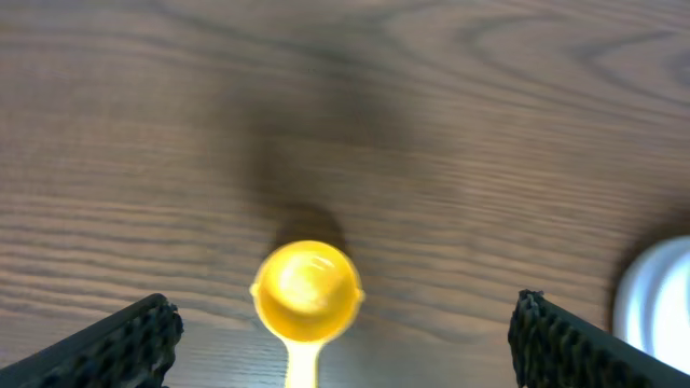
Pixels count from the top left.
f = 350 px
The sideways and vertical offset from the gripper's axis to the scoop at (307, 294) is 1.1 inches left and 3.7 inches down.
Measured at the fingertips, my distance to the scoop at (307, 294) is 5.9 inches.
